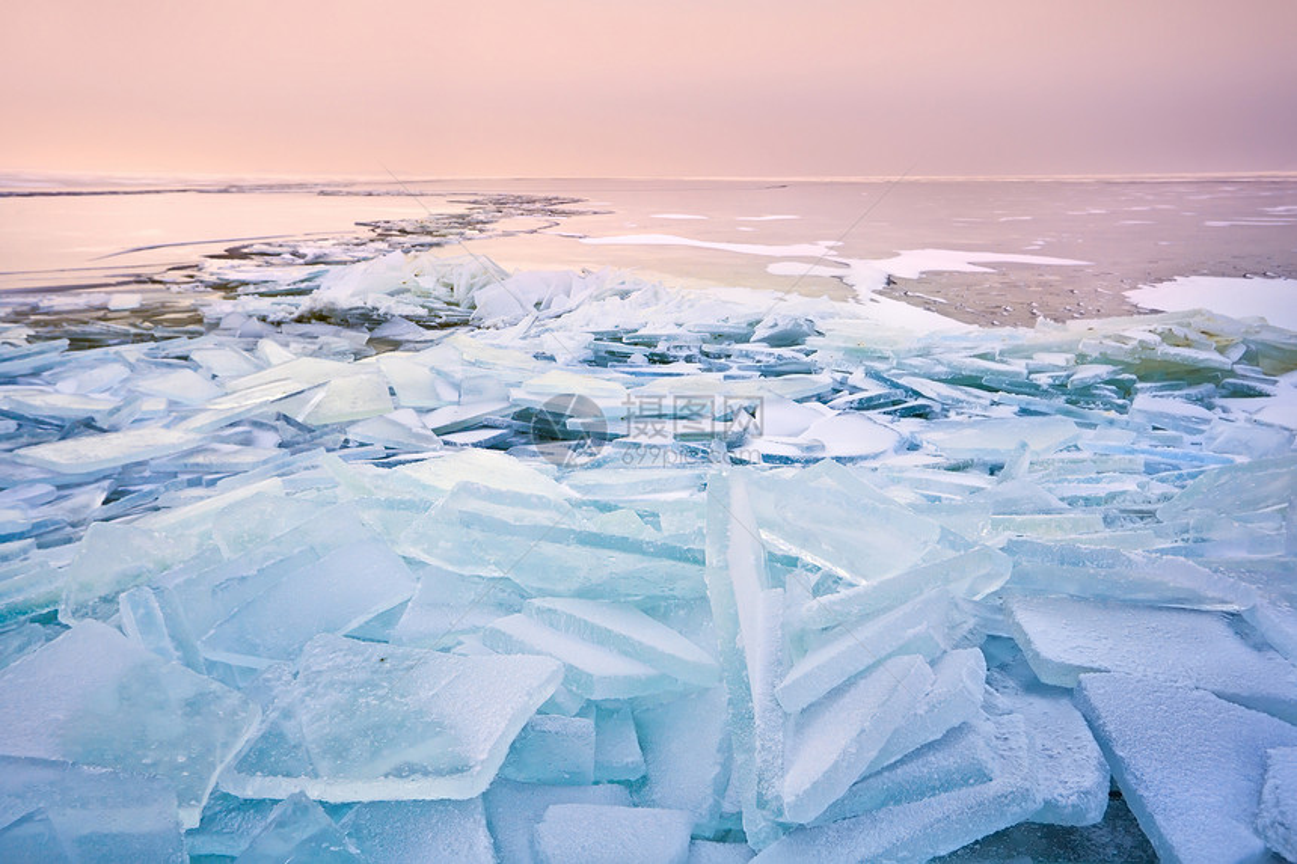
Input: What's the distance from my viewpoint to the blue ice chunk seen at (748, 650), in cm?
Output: 155.3 cm
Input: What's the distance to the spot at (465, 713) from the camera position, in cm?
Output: 147.2 cm
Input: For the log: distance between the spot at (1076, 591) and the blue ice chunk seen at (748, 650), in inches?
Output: 26.2 in
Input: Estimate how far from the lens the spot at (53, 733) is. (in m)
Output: 1.458 m
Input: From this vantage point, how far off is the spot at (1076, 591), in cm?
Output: 170.4 cm
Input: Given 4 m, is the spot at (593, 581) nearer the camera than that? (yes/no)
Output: yes
